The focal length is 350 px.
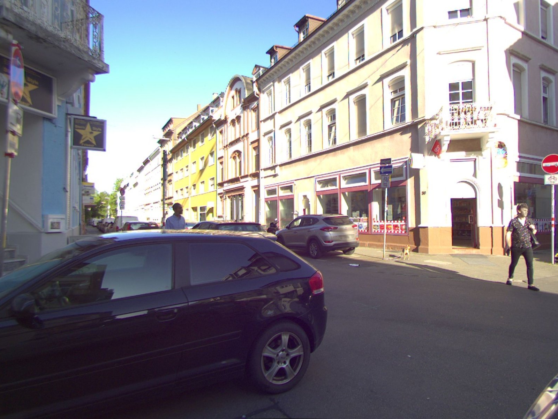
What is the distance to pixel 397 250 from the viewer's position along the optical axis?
554 inches

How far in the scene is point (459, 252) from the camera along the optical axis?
12.8 metres

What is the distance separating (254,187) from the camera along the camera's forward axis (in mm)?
27503

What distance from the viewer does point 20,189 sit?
6.88 m

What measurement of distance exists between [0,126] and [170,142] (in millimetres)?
50350

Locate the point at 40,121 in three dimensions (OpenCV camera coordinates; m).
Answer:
(-4.57, -1.62, 6.74)

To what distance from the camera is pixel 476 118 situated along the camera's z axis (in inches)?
490

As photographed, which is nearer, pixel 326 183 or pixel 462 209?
pixel 462 209

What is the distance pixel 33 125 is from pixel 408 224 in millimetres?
12767

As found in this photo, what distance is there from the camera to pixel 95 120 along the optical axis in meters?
7.94

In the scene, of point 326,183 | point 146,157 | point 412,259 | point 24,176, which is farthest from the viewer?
point 146,157

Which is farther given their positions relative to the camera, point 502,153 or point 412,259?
point 502,153

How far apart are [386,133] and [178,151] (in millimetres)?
40924

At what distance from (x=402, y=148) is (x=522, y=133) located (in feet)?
14.7

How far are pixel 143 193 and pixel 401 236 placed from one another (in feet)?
248

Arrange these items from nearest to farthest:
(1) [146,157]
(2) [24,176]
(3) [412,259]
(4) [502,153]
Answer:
(2) [24,176] → (3) [412,259] → (4) [502,153] → (1) [146,157]

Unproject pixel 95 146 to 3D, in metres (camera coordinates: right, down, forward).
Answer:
(-4.18, -1.37, 7.99)

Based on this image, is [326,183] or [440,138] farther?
[326,183]

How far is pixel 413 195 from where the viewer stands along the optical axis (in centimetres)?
1397

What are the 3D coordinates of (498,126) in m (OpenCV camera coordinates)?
(7.58, -2.74, 11.74)

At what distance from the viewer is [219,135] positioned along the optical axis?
34.8 meters

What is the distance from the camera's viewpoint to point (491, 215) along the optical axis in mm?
12669

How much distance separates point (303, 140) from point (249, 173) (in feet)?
25.5
